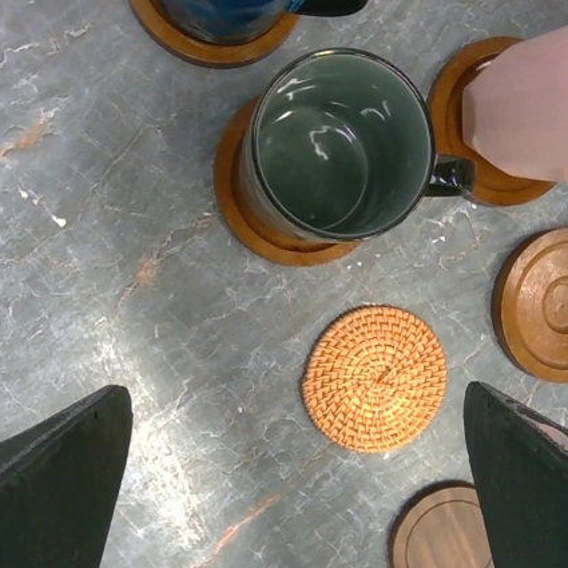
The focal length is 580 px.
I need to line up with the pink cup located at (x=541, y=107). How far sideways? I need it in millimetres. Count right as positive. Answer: +125
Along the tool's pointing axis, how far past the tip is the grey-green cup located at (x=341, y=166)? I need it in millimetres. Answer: 220
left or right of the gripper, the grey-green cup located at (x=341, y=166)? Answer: right
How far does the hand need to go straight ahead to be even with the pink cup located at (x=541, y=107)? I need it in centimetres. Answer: 18.7
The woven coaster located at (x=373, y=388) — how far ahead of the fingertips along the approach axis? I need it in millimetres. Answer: 129
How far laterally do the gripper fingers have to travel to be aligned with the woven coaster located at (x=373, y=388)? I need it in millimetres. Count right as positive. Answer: +50
